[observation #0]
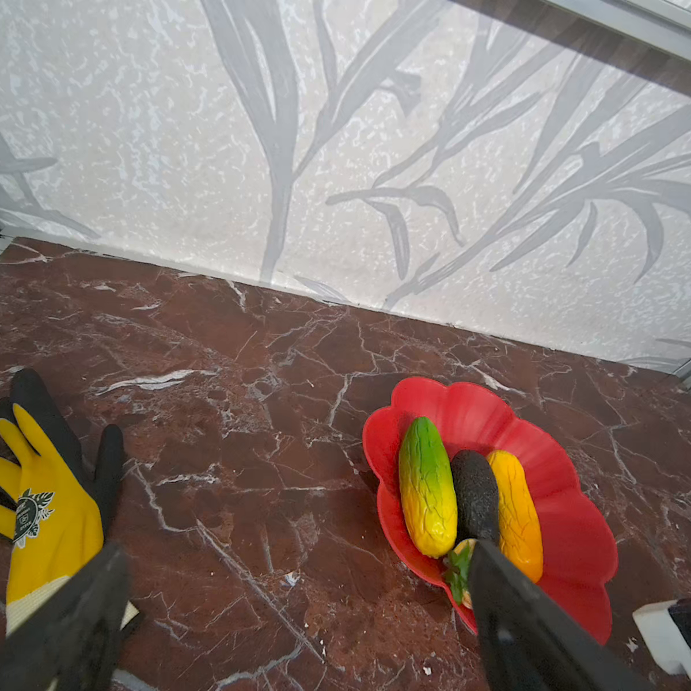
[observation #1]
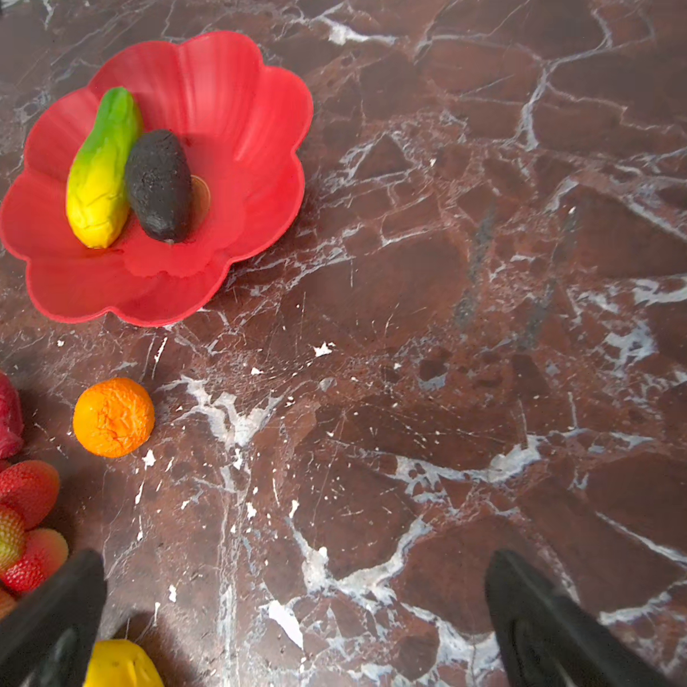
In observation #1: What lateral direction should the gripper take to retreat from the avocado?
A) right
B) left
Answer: A
